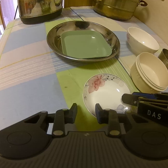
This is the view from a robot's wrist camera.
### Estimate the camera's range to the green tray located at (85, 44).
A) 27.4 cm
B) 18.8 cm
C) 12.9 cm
A

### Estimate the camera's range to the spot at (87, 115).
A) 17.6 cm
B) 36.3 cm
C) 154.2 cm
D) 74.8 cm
A

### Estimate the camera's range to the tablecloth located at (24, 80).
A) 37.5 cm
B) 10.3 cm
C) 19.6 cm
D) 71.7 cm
C

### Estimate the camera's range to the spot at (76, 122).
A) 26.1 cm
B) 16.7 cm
B

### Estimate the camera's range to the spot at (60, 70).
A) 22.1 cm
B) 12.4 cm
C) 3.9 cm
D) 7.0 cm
A

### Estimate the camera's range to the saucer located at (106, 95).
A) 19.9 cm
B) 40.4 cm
A

